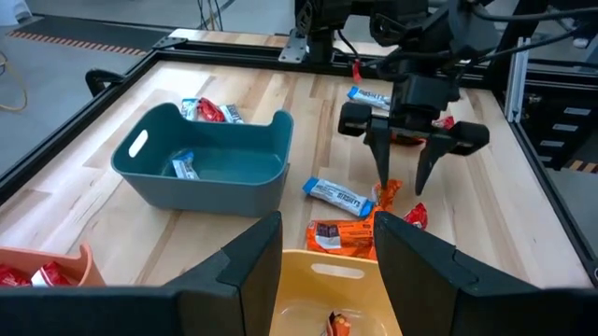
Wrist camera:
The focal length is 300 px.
- Advance the TCP 29 centimeters along its approach direction: would it remain short of the yellow basket @ (x=331, y=283)?
- No
- Advance the TCP 70 centimeters along its approach direction: would it remain short of the teal basket @ (x=239, y=150)?
- No
- Left/right offset of the teal basket @ (x=239, y=150) with respect to the end effector? Roughly is fine.
- Left by 10 centimeters
